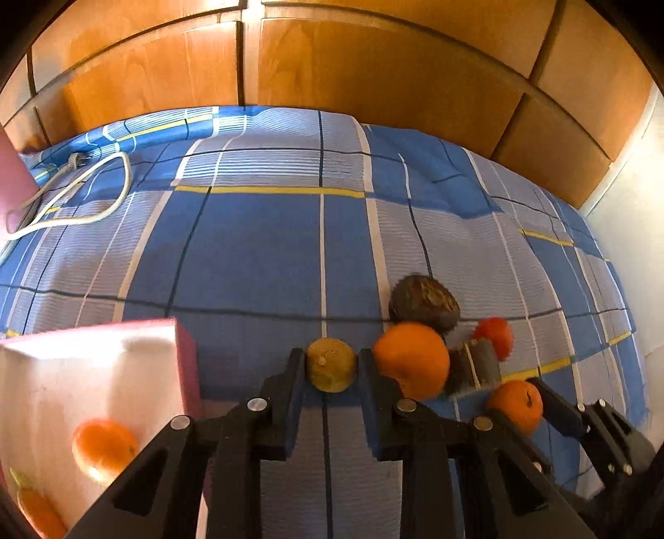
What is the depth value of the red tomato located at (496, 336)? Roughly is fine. Roughly 13 cm from the viewpoint.
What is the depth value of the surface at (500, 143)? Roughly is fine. Roughly 29 cm from the viewpoint.
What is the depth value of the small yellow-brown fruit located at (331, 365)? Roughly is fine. Roughly 11 cm from the viewpoint.
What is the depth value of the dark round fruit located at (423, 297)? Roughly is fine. Roughly 14 cm from the viewpoint.
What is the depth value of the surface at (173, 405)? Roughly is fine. Roughly 10 cm from the viewpoint.
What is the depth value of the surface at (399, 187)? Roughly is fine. Roughly 21 cm from the viewpoint.
